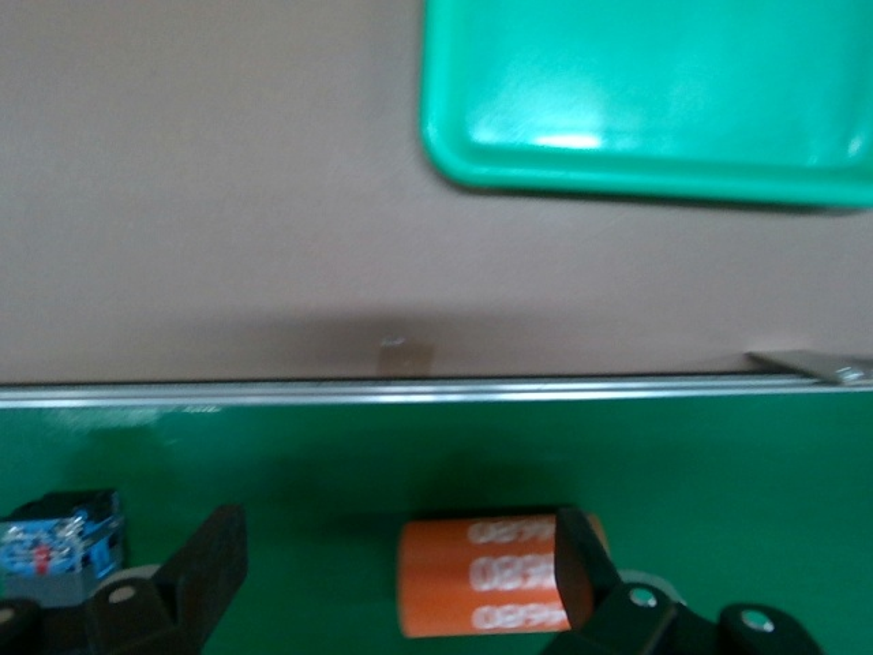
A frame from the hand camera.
In the photo, the green tray at (679, 98) is found to the right of the gripper.
Looking down the gripper's axis, the fingertips are behind the green tray at (679, 98) by one hundred twenty-five millimetres.
On the wrist cam picture, the green tray at (679, 98) is away from where the fingers aim, vertically, by one hundred sixty-five millimetres up.
